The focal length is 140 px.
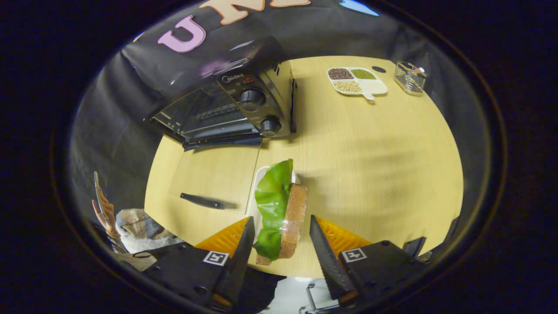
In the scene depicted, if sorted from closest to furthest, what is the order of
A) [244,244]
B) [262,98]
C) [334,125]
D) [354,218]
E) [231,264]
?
[231,264], [244,244], [262,98], [354,218], [334,125]

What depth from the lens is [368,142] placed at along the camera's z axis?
257mm

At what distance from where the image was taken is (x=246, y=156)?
32.5cm

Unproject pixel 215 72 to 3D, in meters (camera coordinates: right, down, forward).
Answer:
(-0.095, -0.146, 0.145)

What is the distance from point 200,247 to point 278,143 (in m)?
0.275

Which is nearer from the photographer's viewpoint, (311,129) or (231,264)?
(231,264)

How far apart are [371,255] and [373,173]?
0.224 metres

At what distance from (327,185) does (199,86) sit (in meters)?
0.299

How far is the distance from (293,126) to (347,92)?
0.191 meters

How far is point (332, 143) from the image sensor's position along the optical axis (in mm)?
279

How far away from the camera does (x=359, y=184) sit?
24.1 centimetres

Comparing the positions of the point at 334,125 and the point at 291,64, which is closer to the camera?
the point at 334,125

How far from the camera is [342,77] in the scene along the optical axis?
0.329 metres

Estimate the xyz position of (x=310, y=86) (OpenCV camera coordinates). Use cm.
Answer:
(8.1, -25.2, 35.2)

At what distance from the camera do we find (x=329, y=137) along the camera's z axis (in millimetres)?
285

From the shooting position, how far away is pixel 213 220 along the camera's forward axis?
11.84 inches

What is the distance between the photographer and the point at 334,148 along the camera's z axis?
10.83 inches

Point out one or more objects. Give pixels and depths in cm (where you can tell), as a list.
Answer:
- green lettuce leaf (272, 205)
- small wire holder (409, 77)
- glass door (216, 176)
- toaster oven (244, 104): 17.5 cm
- white plate (253, 207)
- wooden table (370, 165): 24.3 cm
